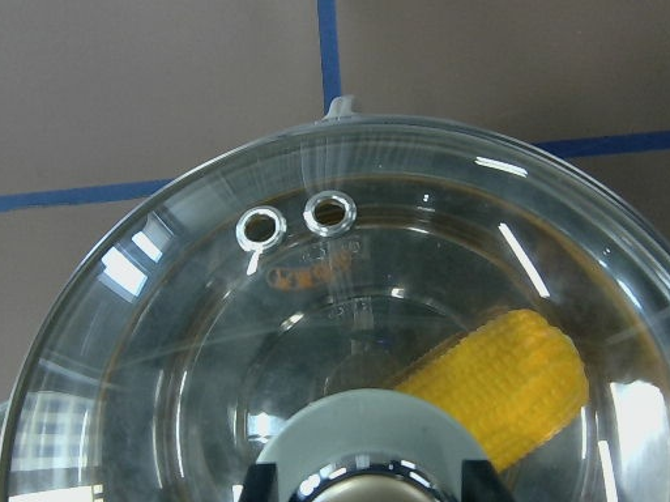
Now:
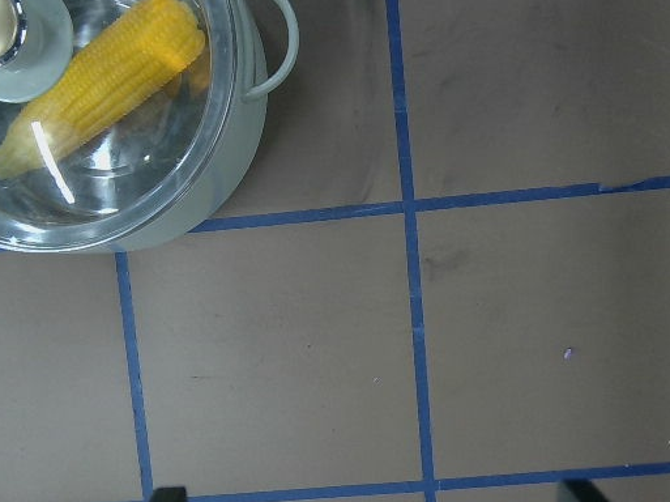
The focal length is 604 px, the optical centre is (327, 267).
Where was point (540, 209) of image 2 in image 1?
out of view
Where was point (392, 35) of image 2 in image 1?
out of view
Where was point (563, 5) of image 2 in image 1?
out of view
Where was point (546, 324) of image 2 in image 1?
out of view
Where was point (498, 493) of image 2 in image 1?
out of view
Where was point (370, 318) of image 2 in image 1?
out of view
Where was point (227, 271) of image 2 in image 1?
out of view
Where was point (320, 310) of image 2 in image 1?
out of view
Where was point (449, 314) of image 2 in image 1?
out of view
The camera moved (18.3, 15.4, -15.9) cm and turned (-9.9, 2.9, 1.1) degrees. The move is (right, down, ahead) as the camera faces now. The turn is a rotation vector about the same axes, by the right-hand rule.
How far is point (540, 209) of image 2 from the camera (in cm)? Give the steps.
Match in image 1: out of view, so can't triangulate
Depth by eye ~ 48.9 cm
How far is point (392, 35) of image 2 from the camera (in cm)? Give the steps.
Match in image 1: out of view, so can't triangulate
Depth by eye ~ 48.0 cm
